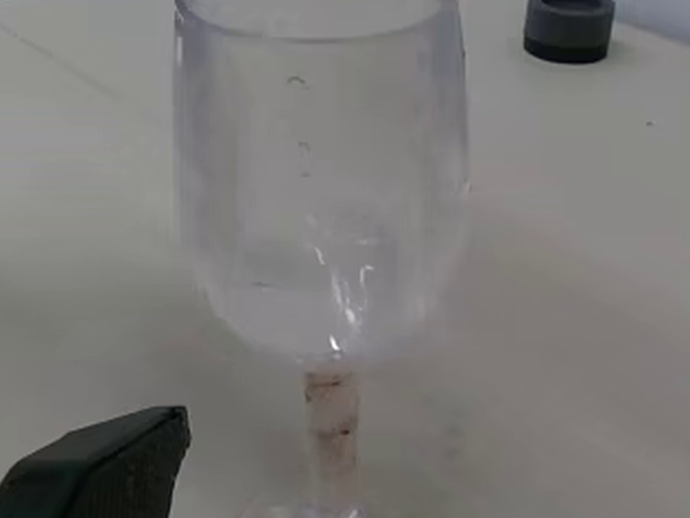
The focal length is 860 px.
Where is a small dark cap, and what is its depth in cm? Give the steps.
Location: (568, 29)
Endpoints: (528, 21), (612, 31)
Size in the image = √((612 − 528)² + (31 − 21)²) = 85 px
True size ≈ 6.2 cm
Depth = focal length × true size ÷ size in the image = 860 × 6.2 ÷ 85 = 62.7 cm
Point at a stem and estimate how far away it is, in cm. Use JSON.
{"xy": [330, 394], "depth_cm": 23.0}
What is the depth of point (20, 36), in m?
0.652
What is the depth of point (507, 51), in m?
0.651
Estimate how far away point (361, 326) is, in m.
0.199
